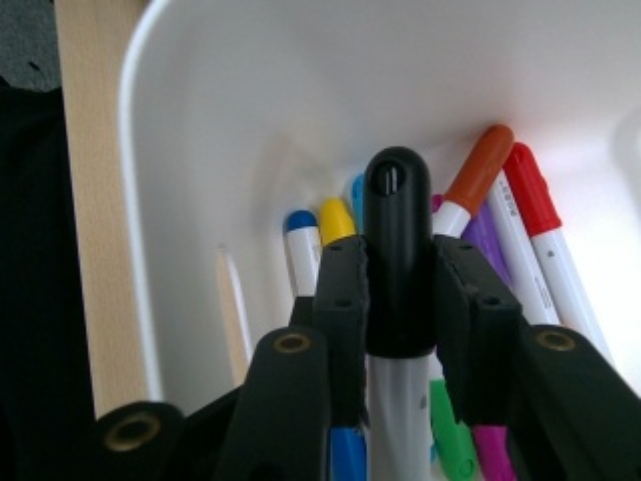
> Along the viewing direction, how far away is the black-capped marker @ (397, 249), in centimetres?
9.4 centimetres.
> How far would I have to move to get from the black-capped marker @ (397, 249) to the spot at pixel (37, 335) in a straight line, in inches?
9.5 inches.
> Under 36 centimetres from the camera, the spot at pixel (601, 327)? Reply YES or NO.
YES.
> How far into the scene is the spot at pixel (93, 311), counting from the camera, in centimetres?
21.8 centimetres.
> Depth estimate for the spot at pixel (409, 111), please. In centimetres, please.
16.5 centimetres.
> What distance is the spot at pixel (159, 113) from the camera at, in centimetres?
8.4 centimetres.
